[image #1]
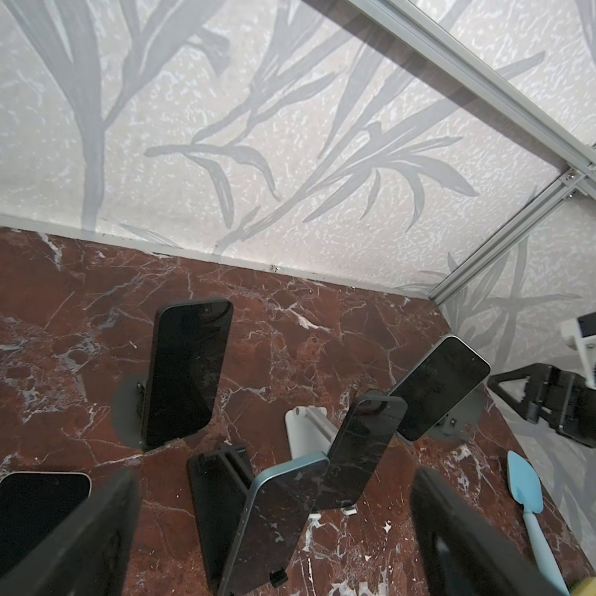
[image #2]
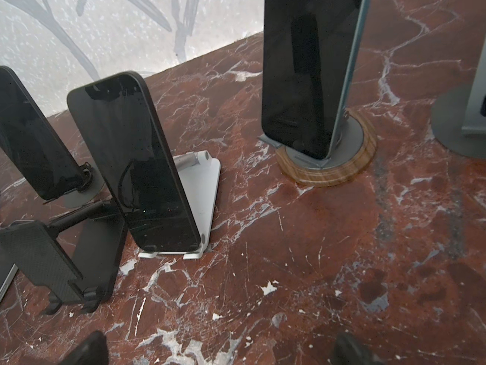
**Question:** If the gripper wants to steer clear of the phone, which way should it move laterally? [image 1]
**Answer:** Left

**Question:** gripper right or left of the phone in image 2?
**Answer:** Right

